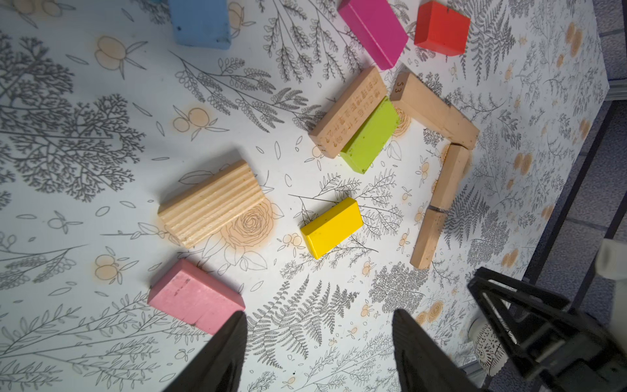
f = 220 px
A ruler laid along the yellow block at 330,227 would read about 5.8 centimeters.
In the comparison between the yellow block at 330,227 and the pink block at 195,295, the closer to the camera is the pink block.
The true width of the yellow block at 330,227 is 3.1 centimeters.
